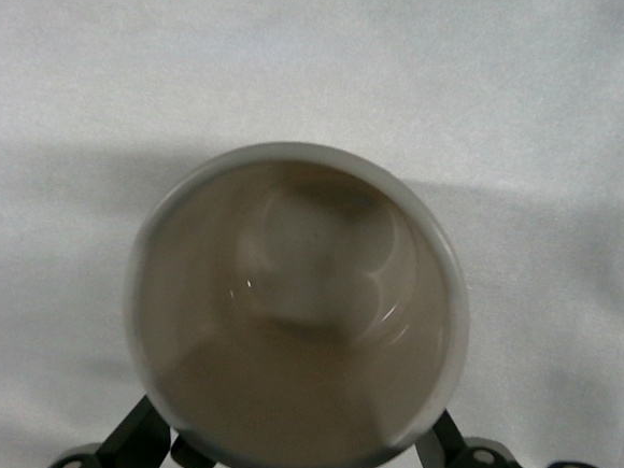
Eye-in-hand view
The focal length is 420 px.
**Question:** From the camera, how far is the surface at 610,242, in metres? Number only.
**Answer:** 0.167

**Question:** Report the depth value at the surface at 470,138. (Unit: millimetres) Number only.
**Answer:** 173

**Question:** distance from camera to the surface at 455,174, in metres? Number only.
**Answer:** 0.176

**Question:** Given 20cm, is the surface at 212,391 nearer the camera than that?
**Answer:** yes

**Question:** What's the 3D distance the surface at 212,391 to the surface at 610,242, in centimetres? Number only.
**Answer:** 16.5

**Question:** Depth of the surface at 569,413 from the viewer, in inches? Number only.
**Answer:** 6.9

